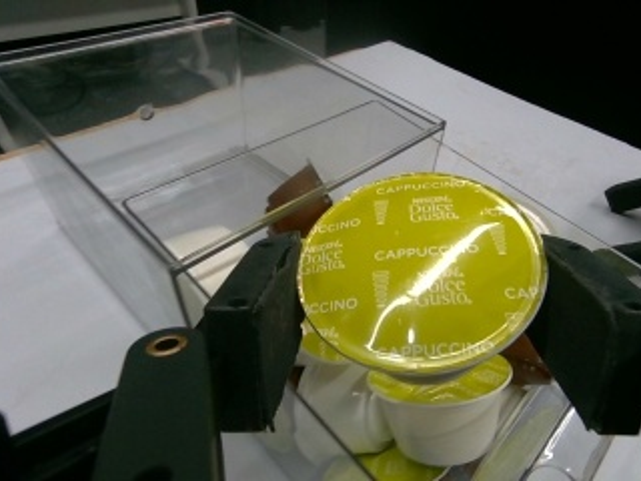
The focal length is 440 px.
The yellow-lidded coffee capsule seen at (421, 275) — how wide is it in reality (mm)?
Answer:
51
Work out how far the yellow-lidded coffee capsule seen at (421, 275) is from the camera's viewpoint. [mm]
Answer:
89
